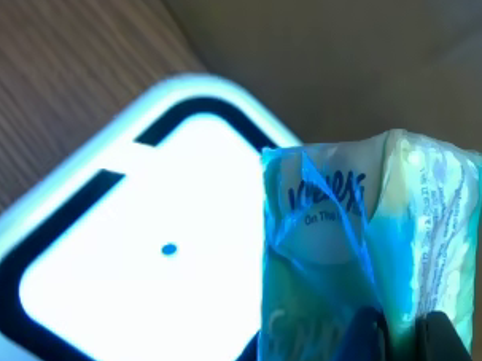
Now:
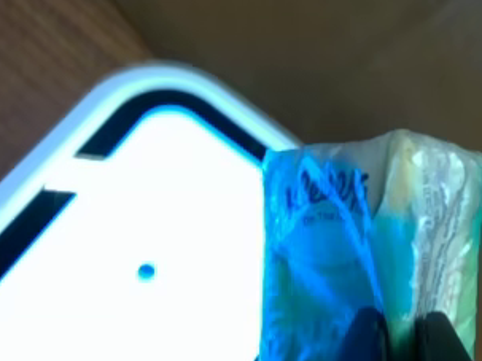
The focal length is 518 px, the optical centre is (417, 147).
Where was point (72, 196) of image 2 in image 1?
[122, 177]
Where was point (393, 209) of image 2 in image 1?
moved
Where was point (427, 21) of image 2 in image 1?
[440, 58]
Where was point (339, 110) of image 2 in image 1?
[355, 126]
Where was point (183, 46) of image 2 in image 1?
[224, 52]
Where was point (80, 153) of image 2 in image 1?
[131, 145]
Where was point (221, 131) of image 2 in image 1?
[248, 138]
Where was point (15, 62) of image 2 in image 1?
[80, 54]
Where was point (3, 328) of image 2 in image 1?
[55, 280]
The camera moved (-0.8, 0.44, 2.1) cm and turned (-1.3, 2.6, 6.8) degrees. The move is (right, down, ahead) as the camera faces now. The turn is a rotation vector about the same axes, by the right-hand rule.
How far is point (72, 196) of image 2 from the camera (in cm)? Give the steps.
In image 1: (122, 177)
Lens distortion: small
With the camera's turn undone = (122, 177) rotated by (1.3, -2.6, -6.8) degrees = (96, 203)
Shift in x = 96 - 72 = 24 px
Pixels from centre = 96 - 417 = -321 px
Depth = (focal length * move right - pixels from centre * move ahead) / shift = (518 * (-0.8) - (-321) * 2.1) / 24 = (-414.4 - (-674.1)) / 24 = 259.7 / 24 = 10.8 cm
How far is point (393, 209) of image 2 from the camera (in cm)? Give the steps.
In image 1: it moved, so can't triangulate
Depth by eye ≈ 9.3 cm
